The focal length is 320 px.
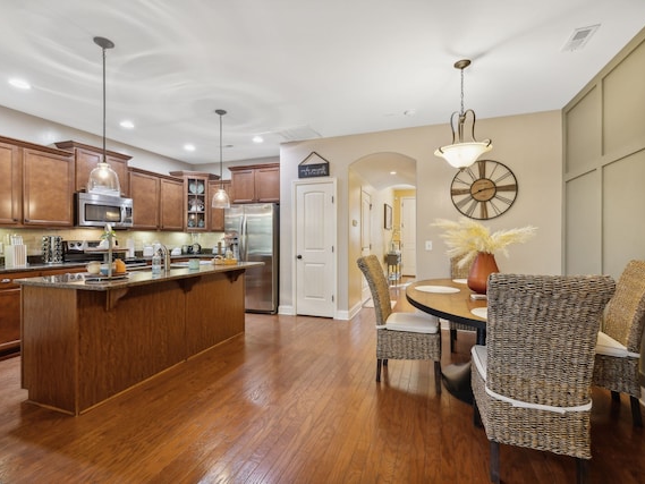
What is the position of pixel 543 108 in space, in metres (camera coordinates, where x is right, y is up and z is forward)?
(2.50, 1.51, 3.69)

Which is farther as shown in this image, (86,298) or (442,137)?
(442,137)

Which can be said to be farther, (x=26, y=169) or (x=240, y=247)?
(x=240, y=247)

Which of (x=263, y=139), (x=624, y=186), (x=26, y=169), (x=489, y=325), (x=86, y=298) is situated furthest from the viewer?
(x=263, y=139)

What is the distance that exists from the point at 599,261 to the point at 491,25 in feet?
7.45

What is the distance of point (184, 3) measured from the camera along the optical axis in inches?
79.6

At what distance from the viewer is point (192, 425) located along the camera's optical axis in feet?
6.52

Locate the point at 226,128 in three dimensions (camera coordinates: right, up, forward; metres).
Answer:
(-1.30, 1.53, 4.29)

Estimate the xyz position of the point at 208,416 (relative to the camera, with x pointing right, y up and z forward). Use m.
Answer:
(-0.75, -1.15, 2.09)

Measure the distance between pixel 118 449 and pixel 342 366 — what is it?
1.78 meters

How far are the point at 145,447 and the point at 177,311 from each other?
4.31 feet

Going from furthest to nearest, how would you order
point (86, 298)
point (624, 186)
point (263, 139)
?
point (263, 139), point (624, 186), point (86, 298)

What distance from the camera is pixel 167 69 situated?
278cm

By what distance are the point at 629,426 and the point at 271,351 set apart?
2.74 meters

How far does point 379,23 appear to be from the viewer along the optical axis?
2239mm

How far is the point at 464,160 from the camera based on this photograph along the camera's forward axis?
9.07 feet

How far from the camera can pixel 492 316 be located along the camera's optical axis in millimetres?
1466

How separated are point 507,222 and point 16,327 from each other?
546cm

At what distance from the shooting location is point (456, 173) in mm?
4080

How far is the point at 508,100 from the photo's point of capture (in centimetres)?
347

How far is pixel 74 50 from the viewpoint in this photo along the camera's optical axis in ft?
8.07

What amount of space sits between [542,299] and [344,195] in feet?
11.4

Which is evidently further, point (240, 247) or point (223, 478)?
point (240, 247)
